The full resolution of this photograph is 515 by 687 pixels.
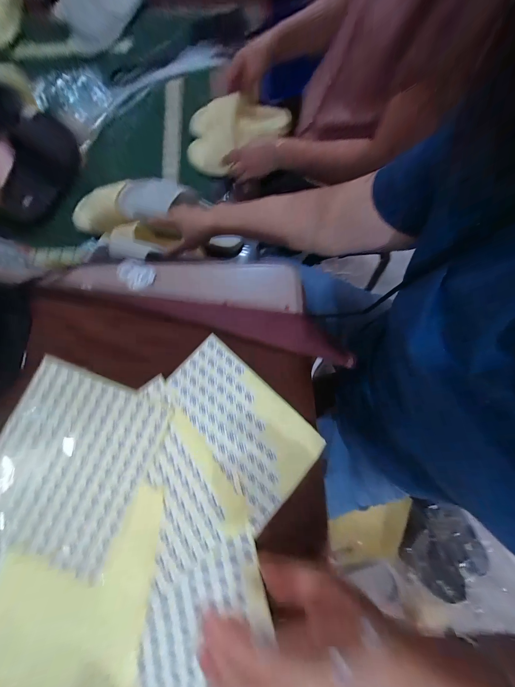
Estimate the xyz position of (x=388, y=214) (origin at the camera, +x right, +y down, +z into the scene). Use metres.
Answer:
(0.140, -0.139, 0.257)

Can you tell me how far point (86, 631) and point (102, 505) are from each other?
9.5 cm

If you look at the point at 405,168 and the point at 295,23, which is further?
the point at 295,23

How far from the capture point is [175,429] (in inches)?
9.75

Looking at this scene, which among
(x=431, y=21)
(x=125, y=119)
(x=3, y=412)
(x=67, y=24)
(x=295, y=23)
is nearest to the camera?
(x=3, y=412)

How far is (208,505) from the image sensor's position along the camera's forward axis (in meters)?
0.234

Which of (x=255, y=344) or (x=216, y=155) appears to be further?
(x=216, y=155)

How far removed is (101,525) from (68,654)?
92 mm

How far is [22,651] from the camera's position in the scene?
20.1cm

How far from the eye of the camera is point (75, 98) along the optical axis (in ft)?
2.174

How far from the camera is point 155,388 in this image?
0.256 meters

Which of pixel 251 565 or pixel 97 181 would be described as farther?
pixel 97 181

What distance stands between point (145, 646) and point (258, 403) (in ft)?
0.766

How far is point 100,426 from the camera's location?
0.248m

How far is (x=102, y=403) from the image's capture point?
25.3cm

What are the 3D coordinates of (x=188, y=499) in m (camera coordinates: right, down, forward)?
(-0.068, 0.153, 0.235)

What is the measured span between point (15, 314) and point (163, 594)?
0.335m

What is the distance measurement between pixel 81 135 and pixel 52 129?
7.4cm

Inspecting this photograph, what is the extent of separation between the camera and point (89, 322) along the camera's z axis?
270 mm

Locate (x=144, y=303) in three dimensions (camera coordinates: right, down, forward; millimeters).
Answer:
(-129, -46, 274)

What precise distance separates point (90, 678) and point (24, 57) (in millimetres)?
1446

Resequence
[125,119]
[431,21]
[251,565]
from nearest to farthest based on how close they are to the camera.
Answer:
[251,565]
[431,21]
[125,119]
